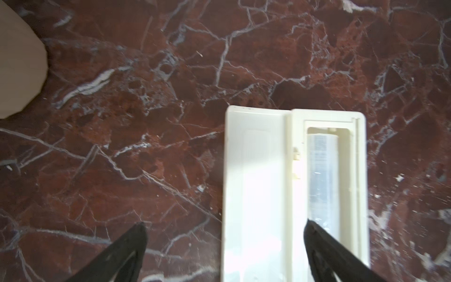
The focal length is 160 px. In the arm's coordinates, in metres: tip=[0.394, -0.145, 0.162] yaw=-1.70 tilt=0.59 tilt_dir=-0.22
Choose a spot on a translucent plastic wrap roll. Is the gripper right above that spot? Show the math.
Translucent plastic wrap roll: at (321, 143)
Where the gripper would land: (218, 187)
Gap right in the picture ≈ 0.122 m
Gap up in the picture ≈ 0.058 m
Picture right, in the arm's axes = (cos(yaw), sin(yaw)) = (cos(-1.70), sin(-1.70)) = (-0.129, -0.992)
Picture up, in the arm's axes = (-sin(yaw), cos(yaw)) = (0.992, -0.129)
Move = gap right · picture right + gap up · picture up = 0.122 · (-0.129, -0.992) + 0.058 · (0.992, -0.129) = (0.042, -0.129) m
Target = tip + move = (0.394, -0.145) + (0.042, -0.129) = (0.436, -0.274) m
Length of the move = √(0.042² + (-0.129)²) = 0.136 m
Lined up (within 0.02 m)? 0.136 ≥ 0.02, so no
